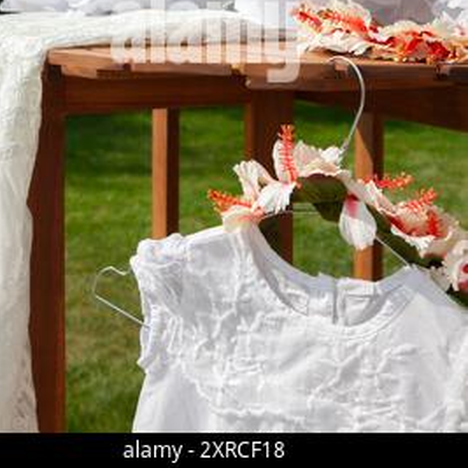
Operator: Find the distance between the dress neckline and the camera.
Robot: I'd say 1.91 m.
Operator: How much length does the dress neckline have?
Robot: Around 0.15 m, longest side.
